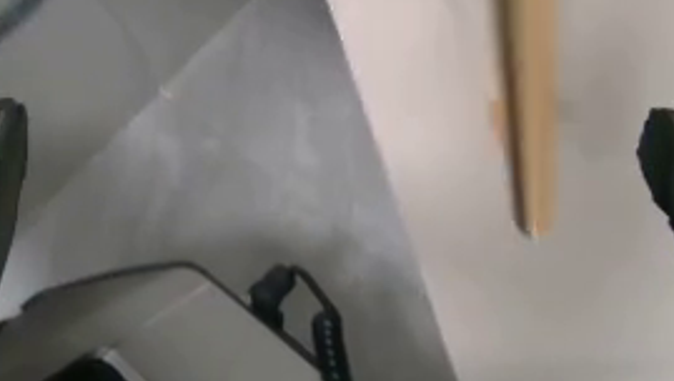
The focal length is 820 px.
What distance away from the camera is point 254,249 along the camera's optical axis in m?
0.920

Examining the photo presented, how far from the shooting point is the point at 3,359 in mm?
722

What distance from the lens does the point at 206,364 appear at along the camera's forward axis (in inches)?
28.98

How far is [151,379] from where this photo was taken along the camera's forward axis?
2.373ft

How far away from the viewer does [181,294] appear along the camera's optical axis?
2.523ft

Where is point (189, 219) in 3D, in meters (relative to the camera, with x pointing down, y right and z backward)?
(0.033, -0.174, -0.958)

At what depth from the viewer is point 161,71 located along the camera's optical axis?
104.3cm

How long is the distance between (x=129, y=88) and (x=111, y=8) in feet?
0.406

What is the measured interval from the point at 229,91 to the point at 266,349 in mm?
392

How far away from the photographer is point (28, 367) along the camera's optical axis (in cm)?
72.0

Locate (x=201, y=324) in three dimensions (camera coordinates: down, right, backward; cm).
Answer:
(12.3, -12.5, -75.8)

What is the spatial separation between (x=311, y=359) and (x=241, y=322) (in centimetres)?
7.3

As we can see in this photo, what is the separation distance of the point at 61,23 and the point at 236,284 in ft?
1.139

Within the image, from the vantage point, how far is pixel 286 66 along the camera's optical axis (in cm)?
102.2

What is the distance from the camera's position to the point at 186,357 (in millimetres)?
739

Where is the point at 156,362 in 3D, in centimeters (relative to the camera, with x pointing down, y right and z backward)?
(15.3, -16.2, -73.7)
